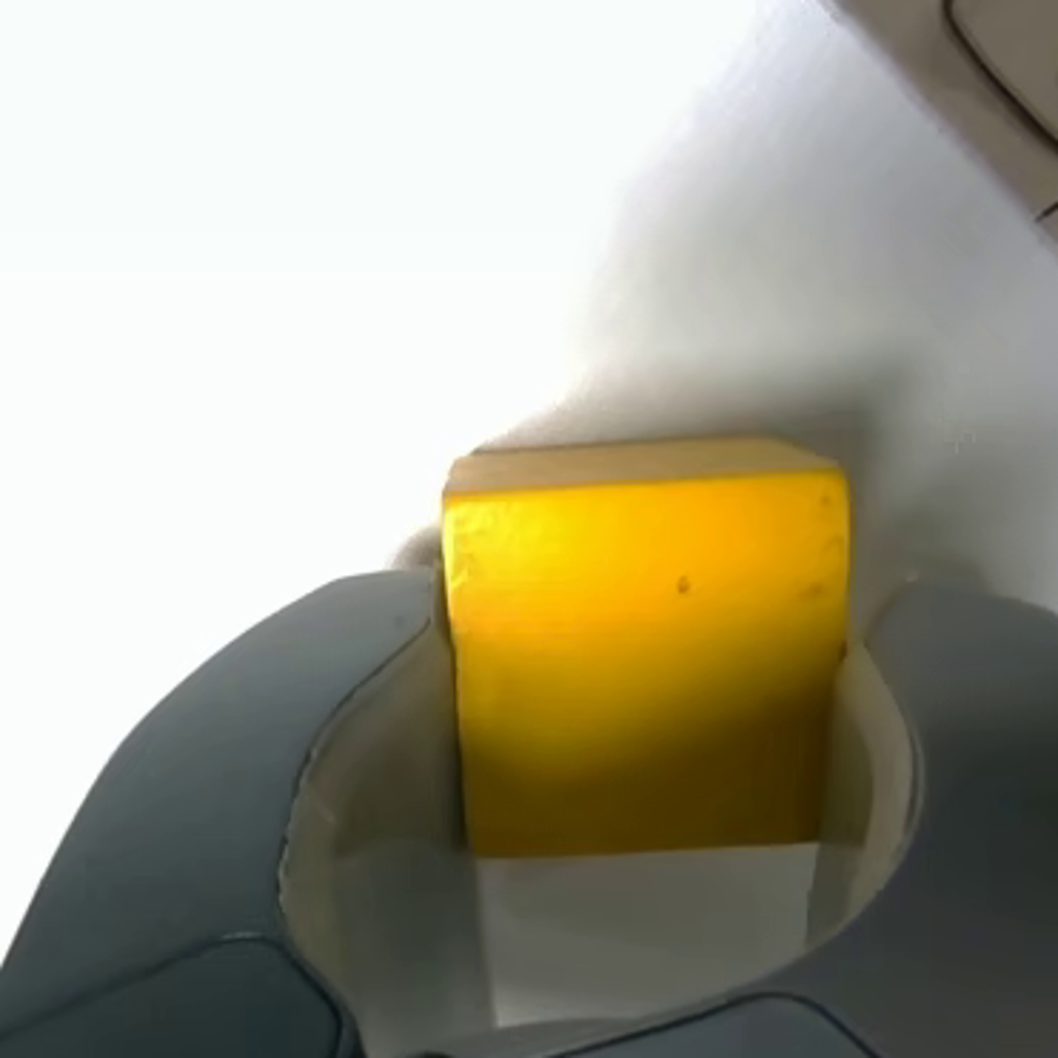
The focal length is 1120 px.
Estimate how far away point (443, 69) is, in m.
0.135
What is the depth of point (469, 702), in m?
0.114
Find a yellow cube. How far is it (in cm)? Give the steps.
Location: (648, 591)
Edge pixels: (458, 657), (846, 635)
Span in the image = √((846 - 458)² + (657 - 635)²) = 389 px
Actual span ≈ 3.8 cm
Depth = focal length × actual span / span in the image = 1120 × 3.8 / 389 = 10.9 cm
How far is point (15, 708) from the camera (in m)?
0.166
